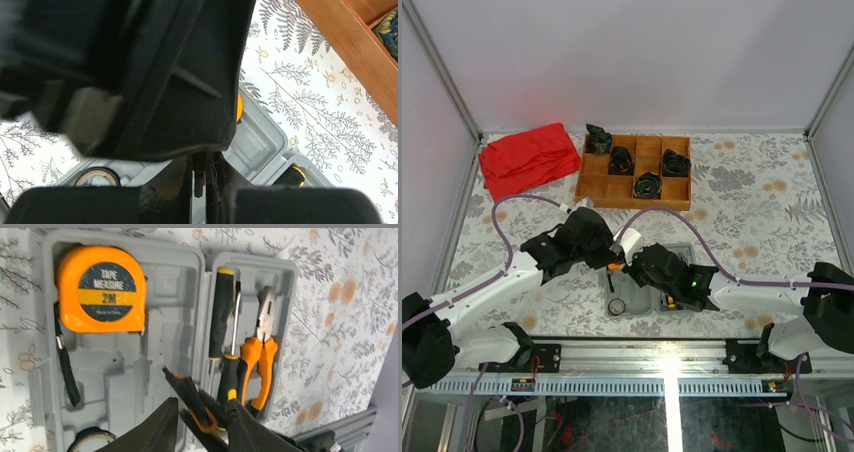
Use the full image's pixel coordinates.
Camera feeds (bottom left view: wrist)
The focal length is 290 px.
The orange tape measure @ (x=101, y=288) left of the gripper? yes
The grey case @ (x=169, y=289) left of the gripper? yes
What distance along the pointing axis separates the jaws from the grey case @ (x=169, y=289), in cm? Approximately 12.9 centimeters.
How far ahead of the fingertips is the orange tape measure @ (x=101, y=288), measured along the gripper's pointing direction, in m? Still 0.082 meters.
